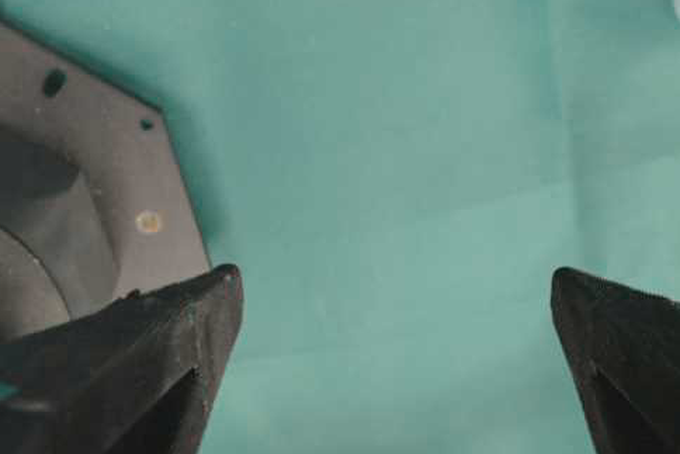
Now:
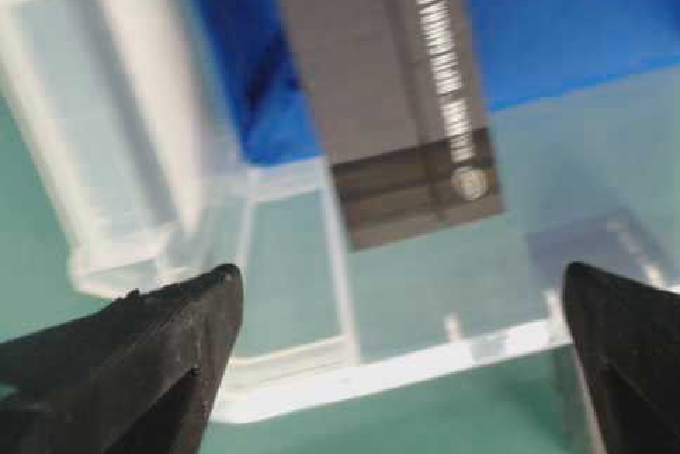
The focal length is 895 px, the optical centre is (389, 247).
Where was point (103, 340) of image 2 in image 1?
on the gripper
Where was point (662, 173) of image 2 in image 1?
out of view
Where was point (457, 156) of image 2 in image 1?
out of view
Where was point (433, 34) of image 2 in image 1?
out of view
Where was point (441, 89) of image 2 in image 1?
out of view
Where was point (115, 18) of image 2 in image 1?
out of view
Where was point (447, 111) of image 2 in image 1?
out of view
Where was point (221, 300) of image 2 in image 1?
on the gripper
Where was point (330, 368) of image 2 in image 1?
out of view
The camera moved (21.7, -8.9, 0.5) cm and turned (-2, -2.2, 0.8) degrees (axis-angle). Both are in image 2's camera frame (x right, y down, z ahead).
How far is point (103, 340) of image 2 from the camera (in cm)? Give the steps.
Match in image 1: it moves with the camera, so can't triangulate
Estimated depth ≈ 11.8 cm
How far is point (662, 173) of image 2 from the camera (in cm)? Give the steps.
Match in image 1: out of view, so can't triangulate
Estimated depth ≈ 31.5 cm
